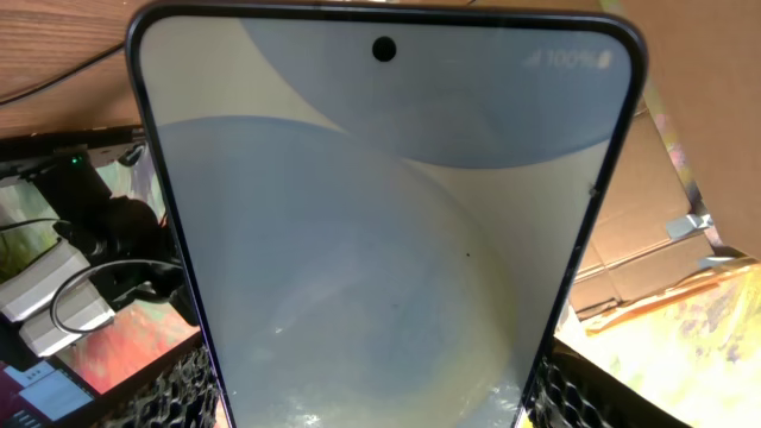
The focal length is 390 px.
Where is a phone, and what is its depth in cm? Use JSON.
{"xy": [387, 140], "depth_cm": 6.3}
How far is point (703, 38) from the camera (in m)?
0.53
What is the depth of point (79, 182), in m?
0.45
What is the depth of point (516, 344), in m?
0.08
